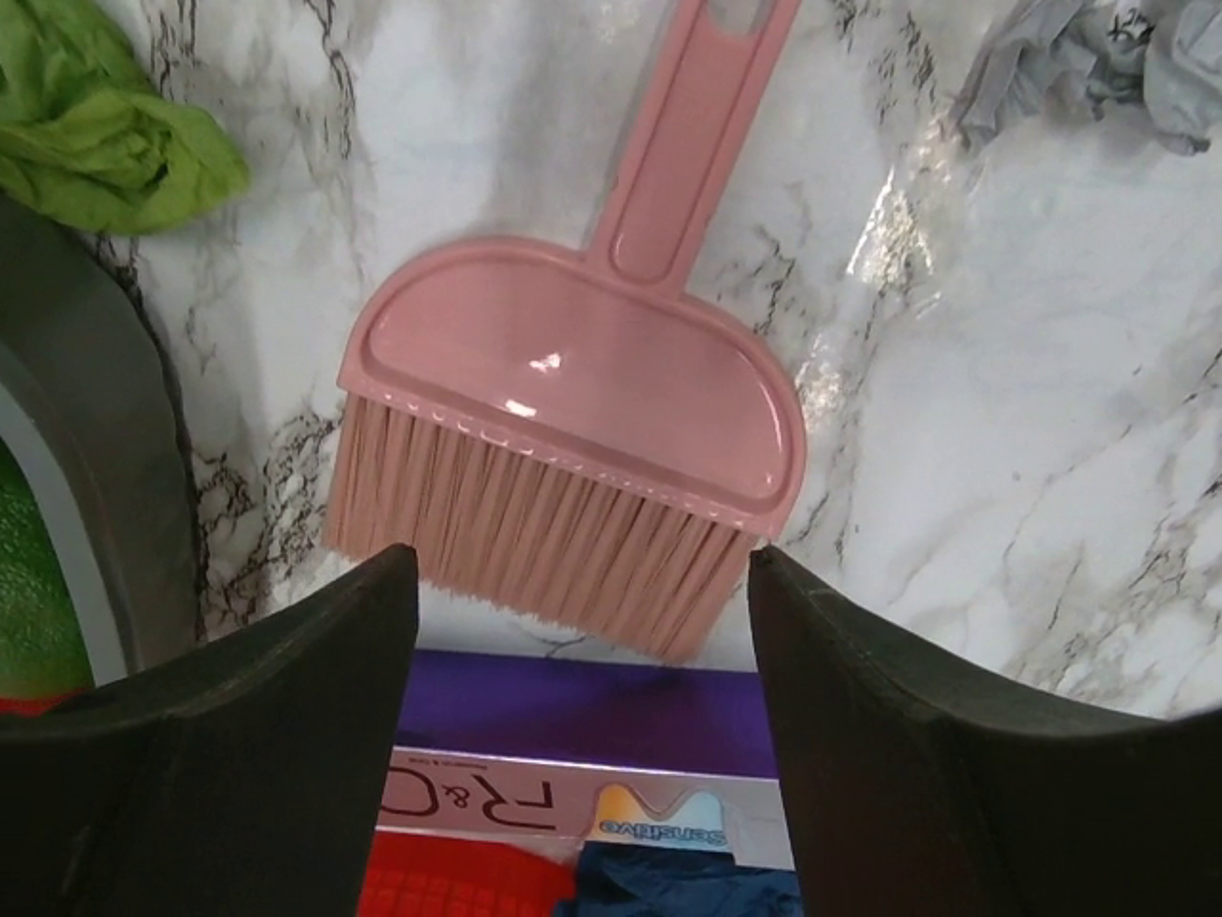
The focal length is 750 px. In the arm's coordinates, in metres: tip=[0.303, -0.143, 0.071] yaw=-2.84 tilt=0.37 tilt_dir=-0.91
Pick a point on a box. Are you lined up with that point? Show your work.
Box: at (548, 755)
Where the gripper would land: (620, 430)
Gap right in the image ≈ -0.017 m
Gap up in the image ≈ -0.089 m
Image right, in the arm's axes = (cos(yaw), sin(yaw)) = (cos(-2.84), sin(-2.84)) = (-0.955, -0.297)
Image up, in the arm's axes = (-sin(yaw), cos(yaw)) = (0.297, -0.955)
Move = gap right * image right + gap up * image up = -0.017 * (-0.955, -0.297) + (-0.089) * (0.297, -0.955) = (-0.010, 0.090) m
Target = tip + move = (0.303, -0.143) + (-0.010, 0.090) = (0.293, -0.053) m
Distance to move = sqrt((-0.010)^2 + 0.090^2) = 0.091 m
Lined up (within 0.02 m)? 0.091 >= 0.02, so no
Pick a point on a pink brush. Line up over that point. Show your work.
Pink brush: at (579, 440)
Where the gripper would land: (620, 430)
Gap right in the image ≈ -0.011 m
Gap up in the image ≈ -0.003 m
Image right, in the arm's axes = (cos(yaw), sin(yaw)) = (cos(-2.84), sin(-2.84)) = (-0.955, -0.297)
Image up, in the arm's axes = (-sin(yaw), cos(yaw)) = (0.297, -0.955)
Move = gap right * image right + gap up * image up = -0.011 * (-0.955, -0.297) + (-0.003) * (0.297, -0.955) = (0.010, 0.006) m
Target = tip + move = (0.303, -0.143) + (0.010, 0.006) = (0.313, -0.137) m
Distance to move = sqrt(0.010^2 + 0.006^2) = 0.012 m
Lined up to begin with (within 0.02 m)? 0.012 < 0.02, so yes
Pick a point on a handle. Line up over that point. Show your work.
Handle: at (711, 71)
Where the gripper would land: (620, 430)
Gap right in the image ≈ 0.019 m
Gap up in the image ≈ 0.085 m
Image right, in the arm's axes = (cos(yaw), sin(yaw)) = (cos(-2.84), sin(-2.84)) = (-0.955, -0.297)
Image up, in the arm's axes = (-sin(yaw), cos(yaw)) = (0.297, -0.955)
Move = gap right * image right + gap up * image up = 0.019 * (-0.955, -0.297) + 0.085 * (0.297, -0.955) = (0.007, -0.087) m
Target = tip + move = (0.303, -0.143) + (0.007, -0.087) = (0.310, -0.230) m
Distance to move = sqrt(0.007^2 + (-0.087)^2) = 0.087 m
Lined up to begin with (within 0.02 m)? 0.087 >= 0.02, so no
